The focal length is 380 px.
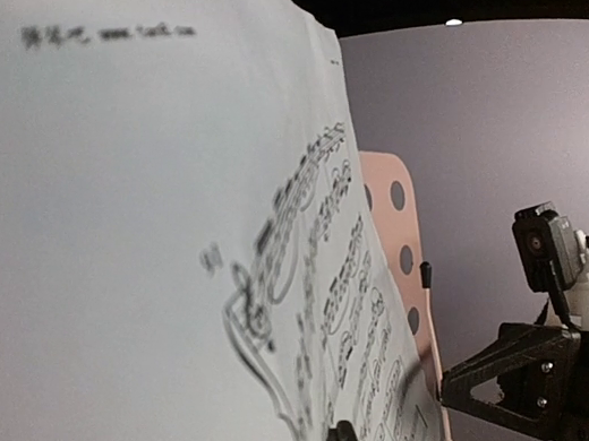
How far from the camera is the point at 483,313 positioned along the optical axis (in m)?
0.558

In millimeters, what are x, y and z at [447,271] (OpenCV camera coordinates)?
(250, 83, 582)

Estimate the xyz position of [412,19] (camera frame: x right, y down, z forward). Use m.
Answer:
(0.965, -1.711, 2.813)

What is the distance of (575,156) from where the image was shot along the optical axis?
18.33 inches

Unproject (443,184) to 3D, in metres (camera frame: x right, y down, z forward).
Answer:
(0.236, -0.059, 0.574)

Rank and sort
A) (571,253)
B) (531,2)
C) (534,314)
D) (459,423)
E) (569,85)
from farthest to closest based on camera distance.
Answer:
(531,2) > (459,423) > (534,314) > (569,85) > (571,253)

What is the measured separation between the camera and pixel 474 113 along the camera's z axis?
1.763ft

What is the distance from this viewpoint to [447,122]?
55.9 centimetres

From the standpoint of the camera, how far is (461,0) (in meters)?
2.427

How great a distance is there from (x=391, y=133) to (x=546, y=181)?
26.4cm

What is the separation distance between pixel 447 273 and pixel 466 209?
0.108m

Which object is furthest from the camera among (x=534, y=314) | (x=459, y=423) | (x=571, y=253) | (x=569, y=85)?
(x=459, y=423)

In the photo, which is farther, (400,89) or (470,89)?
(400,89)

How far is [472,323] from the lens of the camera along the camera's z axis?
0.568m

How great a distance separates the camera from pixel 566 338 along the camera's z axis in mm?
164

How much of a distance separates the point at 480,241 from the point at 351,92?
0.332 metres

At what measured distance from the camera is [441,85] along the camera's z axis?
21.91 inches

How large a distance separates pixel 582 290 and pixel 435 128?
0.436m

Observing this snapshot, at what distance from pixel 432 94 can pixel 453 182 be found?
148 mm

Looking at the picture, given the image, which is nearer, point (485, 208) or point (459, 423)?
point (485, 208)

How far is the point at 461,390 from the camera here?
17.1 centimetres

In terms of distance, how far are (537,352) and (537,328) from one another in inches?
1.21
